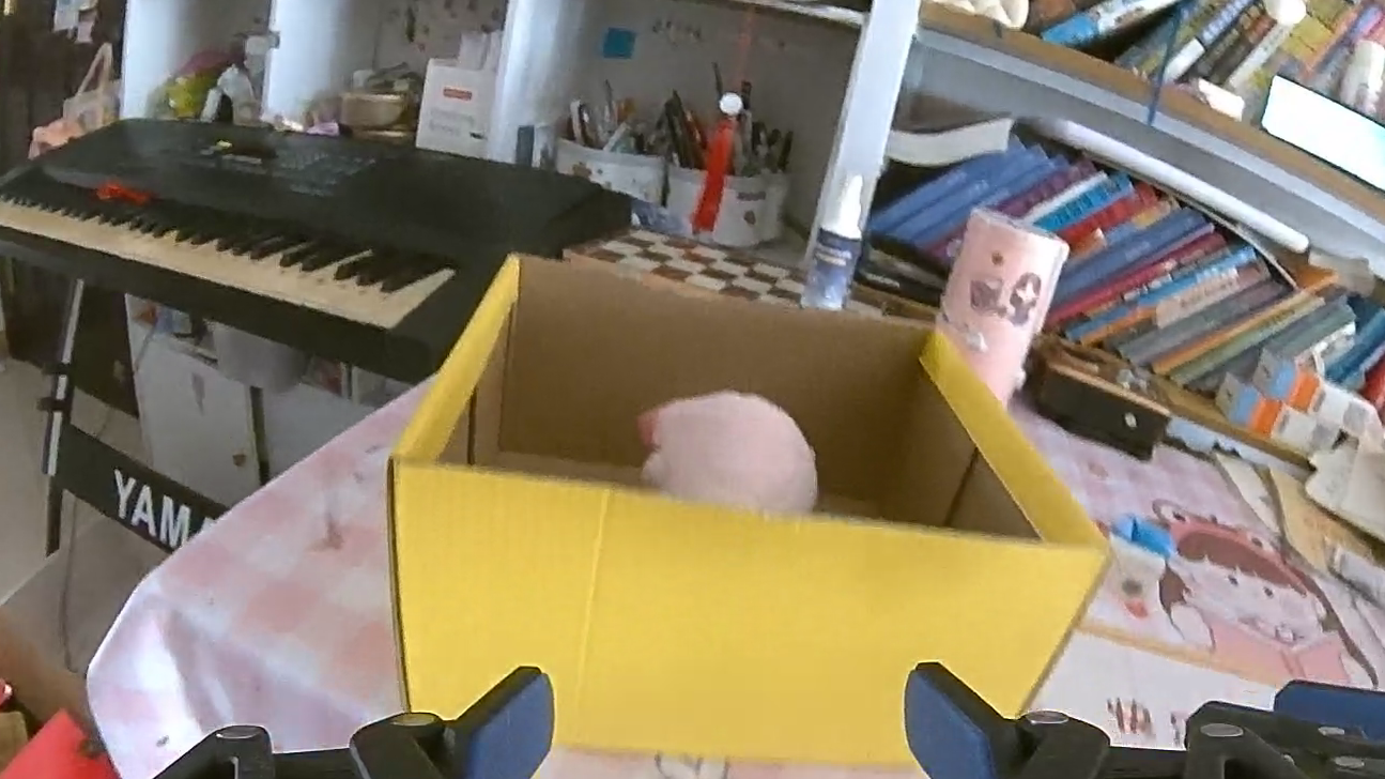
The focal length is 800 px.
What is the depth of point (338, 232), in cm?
65.3
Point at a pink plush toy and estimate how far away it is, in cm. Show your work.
Location: (725, 447)
Edge pixels: (640, 435), (814, 462)
Apparent size = √((814 − 640)² + (462 − 435)²) = 176 px
Real size ≈ 8.3 cm
Depth = focal length × real size ÷ apparent size = 800 × 8.3 ÷ 176 = 37.7 cm
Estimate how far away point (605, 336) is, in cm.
41.3
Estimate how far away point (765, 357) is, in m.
0.424
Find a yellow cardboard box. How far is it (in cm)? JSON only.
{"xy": [677, 626], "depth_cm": 25.1}
